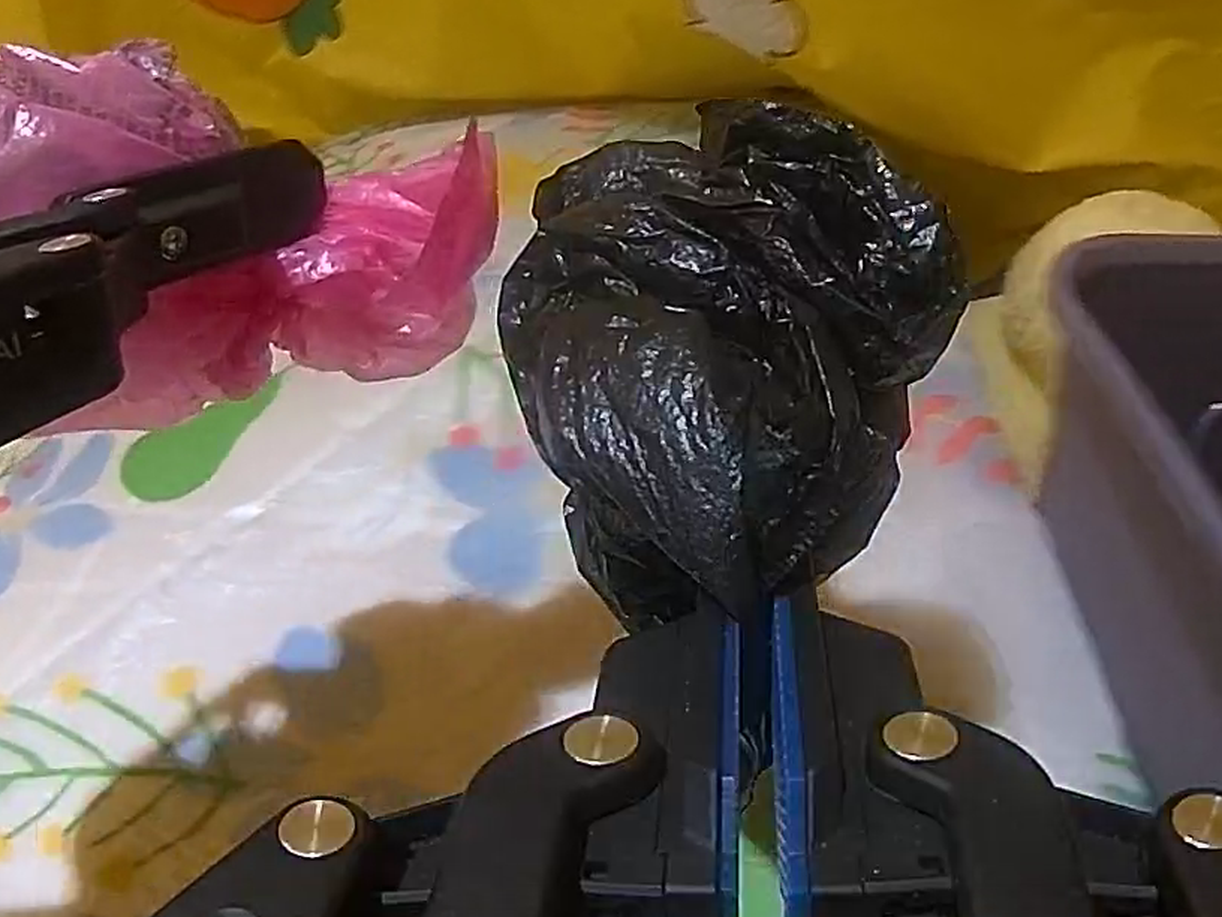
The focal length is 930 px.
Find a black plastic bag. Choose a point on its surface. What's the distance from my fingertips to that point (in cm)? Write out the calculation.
Where the fingertips would meet: pixel (757, 590), depth: about 12.9 cm
Black plastic bag: pixel (719, 318), depth: about 11.8 cm
Forward = object depth - fingertip depth = 11.8 - 12.9 = -1.1 cm
Right of the fingertips: about -0.5 cm
Down from the fingertips: about -3.9 cm
Straight-line distance = sqrt(forward^2 + right^2 + down^2) = sqrt((-1.1)^2 + (-0.5)^2 + (-3.9)^2) = 4.1 cm
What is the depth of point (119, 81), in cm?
12.0
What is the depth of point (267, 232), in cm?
12.9
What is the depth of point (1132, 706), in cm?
20.4
